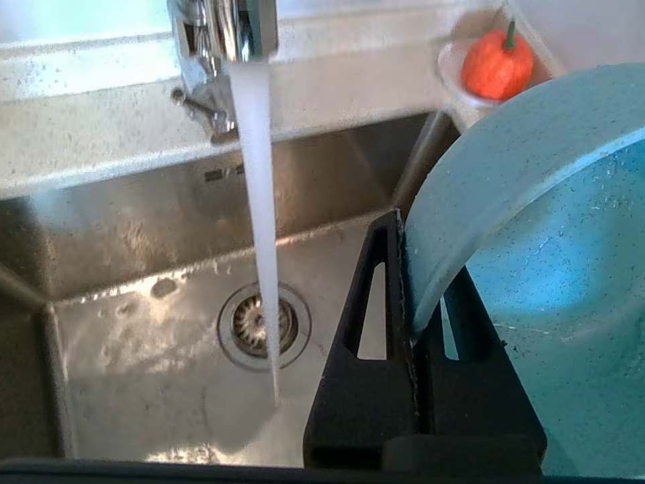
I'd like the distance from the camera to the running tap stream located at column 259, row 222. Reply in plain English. Maybe 8.8in.
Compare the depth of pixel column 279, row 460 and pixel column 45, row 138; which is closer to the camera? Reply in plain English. Pixel column 45, row 138, it seems.
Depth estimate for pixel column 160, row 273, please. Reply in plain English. Looks like 22.3in.
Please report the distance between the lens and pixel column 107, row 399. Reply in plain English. Roughly 19.9in from the viewpoint.
